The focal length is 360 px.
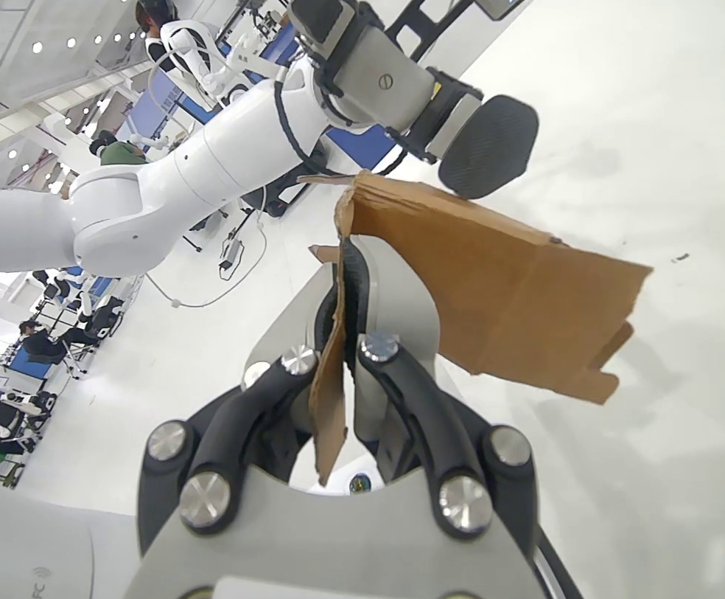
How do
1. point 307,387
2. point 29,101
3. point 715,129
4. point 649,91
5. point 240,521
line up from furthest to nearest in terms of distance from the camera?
point 29,101
point 649,91
point 715,129
point 307,387
point 240,521

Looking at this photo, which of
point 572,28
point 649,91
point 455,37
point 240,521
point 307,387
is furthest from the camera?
point 455,37

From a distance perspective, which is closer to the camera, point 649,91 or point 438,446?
point 438,446

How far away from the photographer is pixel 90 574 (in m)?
0.250

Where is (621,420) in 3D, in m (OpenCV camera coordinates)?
(0.185, 0.086, 0.271)

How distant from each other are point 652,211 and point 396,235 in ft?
0.985

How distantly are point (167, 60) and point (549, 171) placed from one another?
226.0 cm

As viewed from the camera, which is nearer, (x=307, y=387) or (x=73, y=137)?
(x=307, y=387)

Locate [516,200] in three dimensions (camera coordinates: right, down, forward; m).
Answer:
(0.181, -0.114, 0.414)

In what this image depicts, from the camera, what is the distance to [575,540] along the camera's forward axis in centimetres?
25.8

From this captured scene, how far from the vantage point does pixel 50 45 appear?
4480mm

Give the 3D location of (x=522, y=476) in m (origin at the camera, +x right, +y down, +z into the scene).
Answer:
(0.030, 0.032, 0.070)

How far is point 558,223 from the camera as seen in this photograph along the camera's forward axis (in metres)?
0.370

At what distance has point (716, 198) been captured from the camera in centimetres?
28.7

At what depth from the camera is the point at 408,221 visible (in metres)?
0.139

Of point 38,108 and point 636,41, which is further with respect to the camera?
point 38,108

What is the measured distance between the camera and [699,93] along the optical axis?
32.8 centimetres

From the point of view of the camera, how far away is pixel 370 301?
0.099 meters

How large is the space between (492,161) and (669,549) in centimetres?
25.5

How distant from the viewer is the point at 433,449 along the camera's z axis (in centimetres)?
6.9

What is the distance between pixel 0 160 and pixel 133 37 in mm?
3138

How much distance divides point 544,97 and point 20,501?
2.292 ft

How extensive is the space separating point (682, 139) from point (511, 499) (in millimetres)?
413
